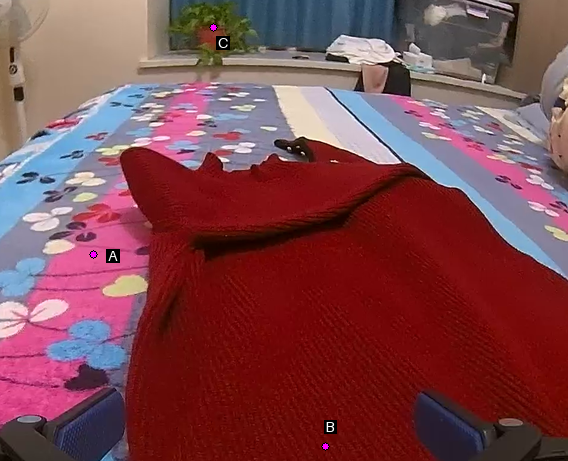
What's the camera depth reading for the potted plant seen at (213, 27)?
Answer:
2.073 m
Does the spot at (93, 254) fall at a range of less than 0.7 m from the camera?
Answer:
Yep
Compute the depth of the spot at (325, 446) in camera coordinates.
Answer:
0.251 m
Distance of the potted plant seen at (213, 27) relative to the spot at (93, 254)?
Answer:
1.924 m
